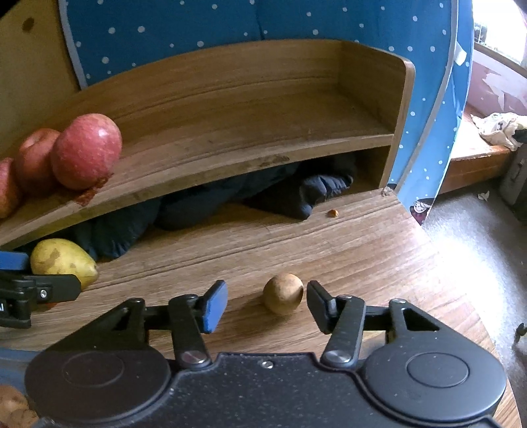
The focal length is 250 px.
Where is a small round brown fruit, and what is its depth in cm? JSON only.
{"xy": [284, 288], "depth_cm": 15.7}
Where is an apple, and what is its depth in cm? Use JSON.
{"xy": [85, 153], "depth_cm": 13.9}
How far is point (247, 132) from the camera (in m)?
0.19
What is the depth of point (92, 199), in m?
0.16
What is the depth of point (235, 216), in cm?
22.6
